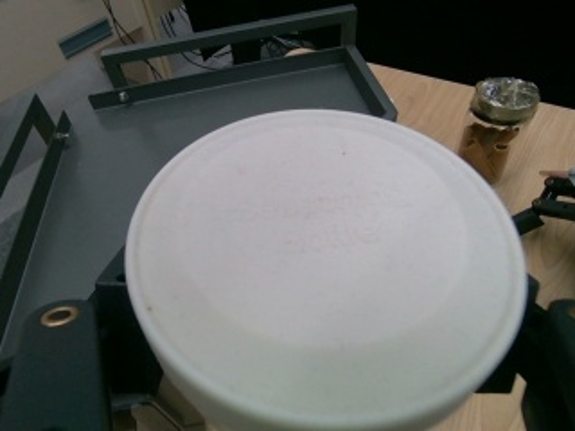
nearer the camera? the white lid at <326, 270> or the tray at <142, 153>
white lid

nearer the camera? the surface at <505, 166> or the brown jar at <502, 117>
brown jar at <502, 117>

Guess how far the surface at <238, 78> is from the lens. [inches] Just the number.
16.2

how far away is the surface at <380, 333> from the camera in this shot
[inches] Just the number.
2.6

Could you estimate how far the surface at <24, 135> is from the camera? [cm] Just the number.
29.4

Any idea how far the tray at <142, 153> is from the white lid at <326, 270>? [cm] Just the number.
31.6

